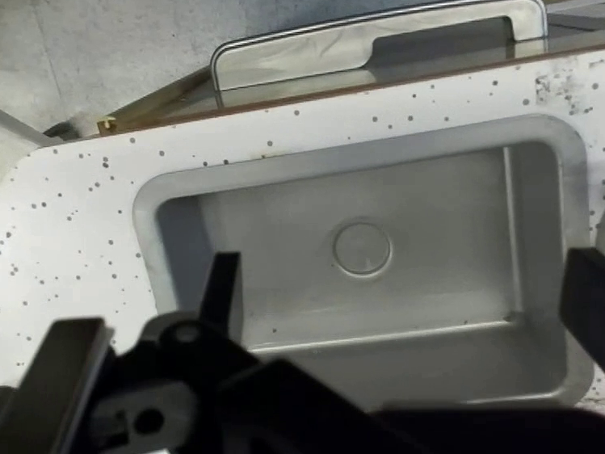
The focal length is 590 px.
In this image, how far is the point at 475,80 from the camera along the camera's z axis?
0.304 meters

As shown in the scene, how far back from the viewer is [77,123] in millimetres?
897

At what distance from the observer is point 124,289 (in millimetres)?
357

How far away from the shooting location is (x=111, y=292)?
359 millimetres

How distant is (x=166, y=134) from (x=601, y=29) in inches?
10.98

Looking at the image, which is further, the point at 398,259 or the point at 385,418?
the point at 398,259

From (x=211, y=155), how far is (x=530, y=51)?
19.1 cm

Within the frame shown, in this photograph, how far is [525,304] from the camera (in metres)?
0.403

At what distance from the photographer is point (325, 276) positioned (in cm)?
42.7

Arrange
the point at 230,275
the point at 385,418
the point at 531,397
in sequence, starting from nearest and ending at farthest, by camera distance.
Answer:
the point at 385,418 → the point at 230,275 → the point at 531,397

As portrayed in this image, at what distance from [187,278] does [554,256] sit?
223mm

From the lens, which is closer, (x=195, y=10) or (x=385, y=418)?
(x=385, y=418)

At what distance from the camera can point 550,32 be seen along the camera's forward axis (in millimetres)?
411

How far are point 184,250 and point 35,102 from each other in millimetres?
642

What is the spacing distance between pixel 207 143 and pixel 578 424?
257 millimetres

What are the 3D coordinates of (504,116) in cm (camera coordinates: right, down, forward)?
(10.6, -5.8, 31.0)

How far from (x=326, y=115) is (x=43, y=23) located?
2.294ft

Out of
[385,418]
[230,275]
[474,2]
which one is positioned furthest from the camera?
[474,2]

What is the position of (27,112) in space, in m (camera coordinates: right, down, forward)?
(-0.417, -0.174, 0.896)

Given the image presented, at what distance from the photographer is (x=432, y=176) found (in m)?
0.392

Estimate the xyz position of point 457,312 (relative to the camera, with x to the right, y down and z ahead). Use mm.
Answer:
(111, 61, 427)

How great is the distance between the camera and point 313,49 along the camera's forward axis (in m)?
0.427

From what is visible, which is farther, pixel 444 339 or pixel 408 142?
pixel 444 339
